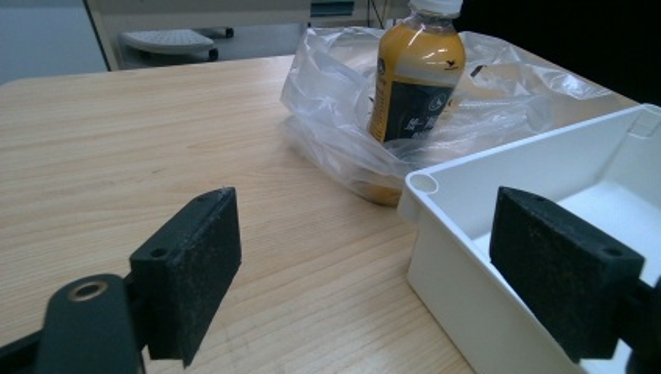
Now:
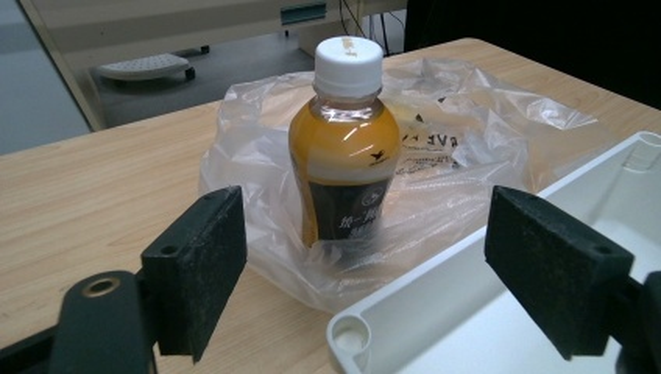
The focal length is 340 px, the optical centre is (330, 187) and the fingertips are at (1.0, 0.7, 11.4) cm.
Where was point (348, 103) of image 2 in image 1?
[436, 18]
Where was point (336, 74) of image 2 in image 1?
out of view
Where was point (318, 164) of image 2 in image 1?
[406, 64]
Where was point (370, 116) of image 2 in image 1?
[448, 33]
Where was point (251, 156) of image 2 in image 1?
[335, 73]
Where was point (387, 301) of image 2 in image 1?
[449, 172]
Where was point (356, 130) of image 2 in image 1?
[438, 40]
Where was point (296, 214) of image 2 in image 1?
[365, 123]
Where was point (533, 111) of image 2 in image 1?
[556, 84]
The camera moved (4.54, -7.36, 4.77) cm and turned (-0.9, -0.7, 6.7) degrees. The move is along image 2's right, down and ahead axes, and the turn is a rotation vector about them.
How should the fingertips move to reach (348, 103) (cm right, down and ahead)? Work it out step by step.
Match in image 1: (436, 18)
Lens distortion: small
Corrected for the turn = (436, 18) rotated by (0.9, 0.7, -6.7) degrees = (420, -1)
Shift in y = -1 - 103 = -104 px
Pixels from centre = -1 - 187 = -188 px
Depth = (focal length × move down - pixels from centre × move ahead) / shift = (340 × (-7.36) - (-188) × 4.77) / (-104) = (-2502.4 - (-896.76)) / (-104) = -1605.64 / (-104) = 15.4 cm
Right of the camera = (x - centre x) × depth / focal length = (348 - 330) × 15.4 / 340 = 0.8 cm
Down from the camera = (y - centre y) × depth / focal length = (103 - 187) × 15.4 / 340 = -3.8 cm
From the fingertips = (right, down, depth) - fingertips = (0.8, -3.8, 15.4) - (1.0, 0.7, 11.4) = (-0.2, -4.5, 4.0) cm
Is that point where the fingertips would close? no
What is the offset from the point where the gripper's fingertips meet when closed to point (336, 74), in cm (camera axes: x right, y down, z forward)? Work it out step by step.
Match in image 1: out of view, so can't triangulate
Estimated depth ≈ 14.2 cm
Right of the camera = (x - centre x) × depth / focal length = (336 - 330) × 14.2 / 340 = 0.3 cm
Down from the camera = (y - centre y) × depth / focal length = (74 - 187) × 14.2 / 340 = -4.7 cm
From the fingertips = (right, down, depth) - fingertips = (0.3, -4.7, 14.2) - (1.0, 0.7, 11.4) = (-0.7, -5.4, 2.8) cm
Is that point where the fingertips would close? no
